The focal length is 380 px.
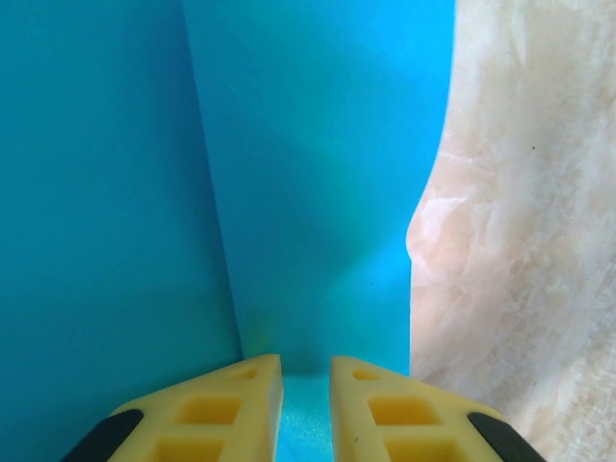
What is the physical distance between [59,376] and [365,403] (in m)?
0.054

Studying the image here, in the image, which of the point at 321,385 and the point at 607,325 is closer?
the point at 321,385

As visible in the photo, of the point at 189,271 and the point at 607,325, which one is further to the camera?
the point at 607,325

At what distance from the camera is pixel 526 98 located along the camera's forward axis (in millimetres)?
131

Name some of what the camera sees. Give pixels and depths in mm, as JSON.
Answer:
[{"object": "paper", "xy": [318, 173], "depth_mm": 84}]

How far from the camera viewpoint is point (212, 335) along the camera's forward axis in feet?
0.259

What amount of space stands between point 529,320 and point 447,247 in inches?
3.38

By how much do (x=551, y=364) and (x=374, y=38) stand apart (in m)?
0.208

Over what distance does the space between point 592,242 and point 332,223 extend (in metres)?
0.183

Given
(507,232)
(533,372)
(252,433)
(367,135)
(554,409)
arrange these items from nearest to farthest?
(252,433) < (367,135) < (507,232) < (533,372) < (554,409)

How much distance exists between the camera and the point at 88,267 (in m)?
0.064

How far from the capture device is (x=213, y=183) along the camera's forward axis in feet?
0.235

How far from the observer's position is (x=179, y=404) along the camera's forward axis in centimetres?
6.7

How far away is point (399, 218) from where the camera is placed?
0.338 ft

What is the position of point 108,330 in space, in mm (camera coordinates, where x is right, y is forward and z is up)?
(-35, 68, -17)

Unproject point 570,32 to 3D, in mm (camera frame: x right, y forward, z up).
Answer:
(98, 137, 74)

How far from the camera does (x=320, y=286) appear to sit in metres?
0.092

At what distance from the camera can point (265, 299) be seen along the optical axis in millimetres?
84
